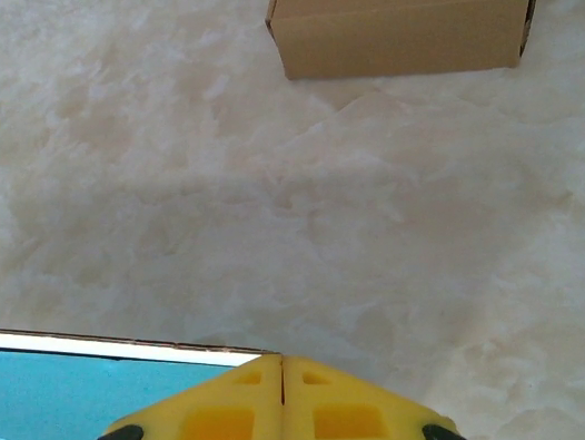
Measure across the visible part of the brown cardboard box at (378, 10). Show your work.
True size ≈ 15.1 cm
Opposite edges: (269, 10), (533, 10)
Size in the image = 533 - 269 = 264 px
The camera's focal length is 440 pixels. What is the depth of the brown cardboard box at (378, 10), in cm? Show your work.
Depth = focal length * true size / size in the image = 440 * 15.1 / 264 = 25.2 cm
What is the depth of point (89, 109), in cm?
39.1
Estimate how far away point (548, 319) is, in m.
0.207
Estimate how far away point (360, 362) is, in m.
0.230
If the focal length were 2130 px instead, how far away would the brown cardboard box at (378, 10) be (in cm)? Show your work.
Depth = focal length * true size / size in the image = 2130 * 15.1 / 264 = 121.8 cm
